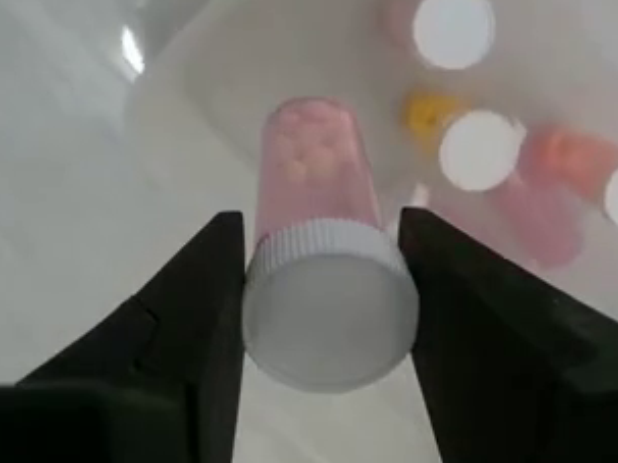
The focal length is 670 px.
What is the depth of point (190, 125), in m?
0.281
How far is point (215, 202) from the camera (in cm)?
28.8
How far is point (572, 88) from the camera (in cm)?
27.9
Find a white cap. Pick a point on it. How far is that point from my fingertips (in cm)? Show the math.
Where the fingertips would meet: at (336, 247), depth ≈ 10.9 cm
White cap: at (317, 229), depth ≈ 9.7 cm
Forward = object depth - fingertip depth = 9.7 - 10.9 = -1.2 cm
Right of the fingertips ≈ -0.4 cm
Down from the fingertips ≈ -0.5 cm
Distance = √(forward² + right² + down²) = √((-1.2)² + (-0.4)² + (-0.5)²) = 1.4 cm
